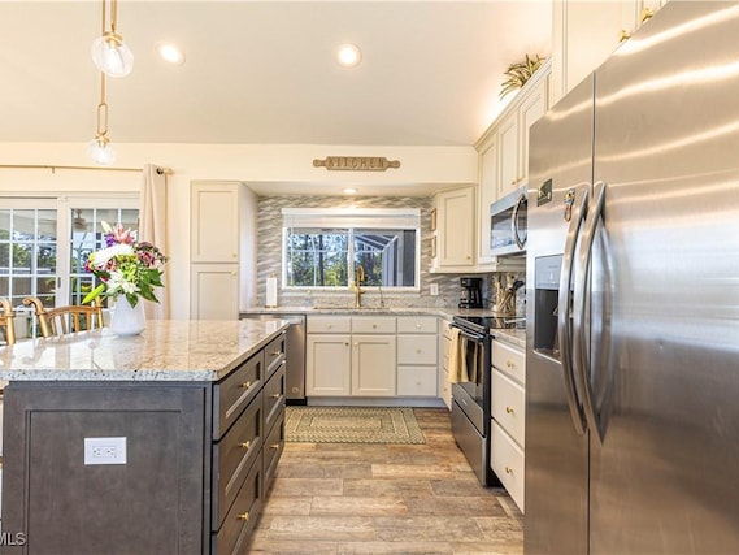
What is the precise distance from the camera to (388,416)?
11.5 feet

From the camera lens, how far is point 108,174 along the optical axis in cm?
357

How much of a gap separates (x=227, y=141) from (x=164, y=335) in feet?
7.62

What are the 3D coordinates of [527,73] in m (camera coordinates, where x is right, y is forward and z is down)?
(1.07, 2.77, -1.39)

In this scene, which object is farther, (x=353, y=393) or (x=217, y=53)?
(x=353, y=393)

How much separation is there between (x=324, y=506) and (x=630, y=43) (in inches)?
87.8

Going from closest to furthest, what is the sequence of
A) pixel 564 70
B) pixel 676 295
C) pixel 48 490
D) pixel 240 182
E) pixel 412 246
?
pixel 676 295
pixel 48 490
pixel 564 70
pixel 240 182
pixel 412 246

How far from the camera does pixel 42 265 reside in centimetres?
369

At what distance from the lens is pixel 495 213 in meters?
2.81

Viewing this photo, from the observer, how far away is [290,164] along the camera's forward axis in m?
3.67

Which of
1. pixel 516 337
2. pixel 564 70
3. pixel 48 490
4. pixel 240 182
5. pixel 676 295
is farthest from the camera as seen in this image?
pixel 240 182

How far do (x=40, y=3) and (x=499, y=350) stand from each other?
11.8 feet

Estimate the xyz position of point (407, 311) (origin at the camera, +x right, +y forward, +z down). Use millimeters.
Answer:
(347, 3766, 317)

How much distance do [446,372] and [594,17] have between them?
9.11ft

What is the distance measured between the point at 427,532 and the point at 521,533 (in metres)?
0.44

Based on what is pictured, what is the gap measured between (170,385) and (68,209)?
139 inches

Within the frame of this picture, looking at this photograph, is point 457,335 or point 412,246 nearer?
point 457,335

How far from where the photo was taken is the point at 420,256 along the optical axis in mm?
4314

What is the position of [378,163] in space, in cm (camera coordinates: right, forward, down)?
(8, 369, -105)

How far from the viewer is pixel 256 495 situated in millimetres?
1743

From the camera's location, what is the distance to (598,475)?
0.99 metres

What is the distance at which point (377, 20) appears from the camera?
259 centimetres
